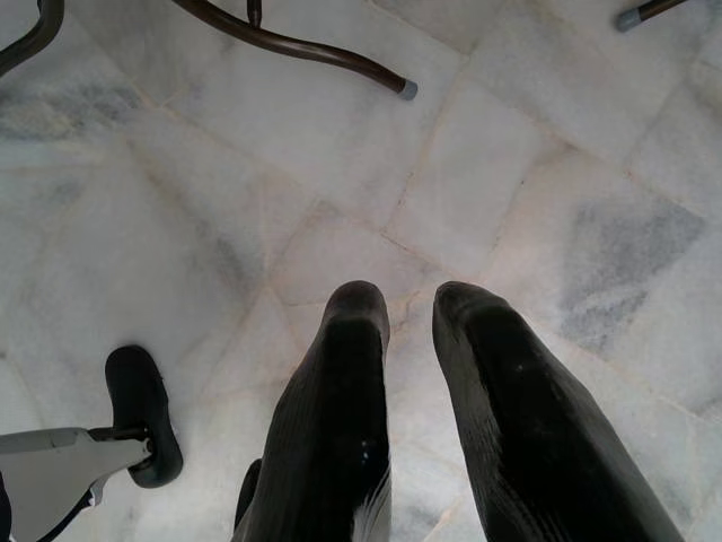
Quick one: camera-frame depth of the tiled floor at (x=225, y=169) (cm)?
67.3
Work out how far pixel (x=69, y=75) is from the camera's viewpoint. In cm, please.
69.1
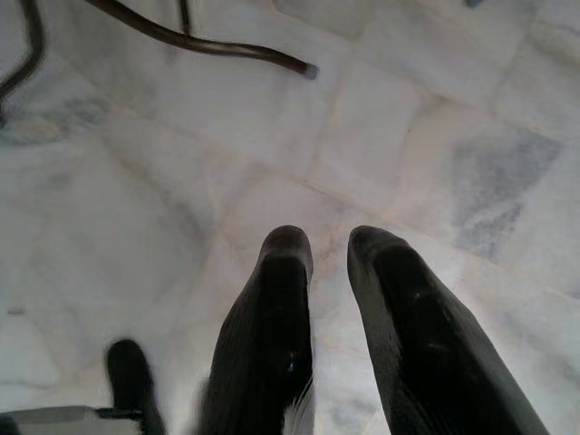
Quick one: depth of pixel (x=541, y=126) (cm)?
67.3
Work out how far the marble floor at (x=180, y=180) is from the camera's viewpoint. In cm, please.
69.6
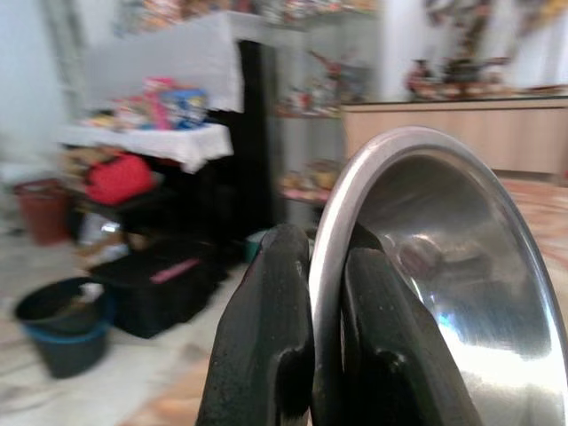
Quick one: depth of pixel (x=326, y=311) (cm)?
7.3
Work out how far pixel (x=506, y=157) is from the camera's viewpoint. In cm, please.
87.8
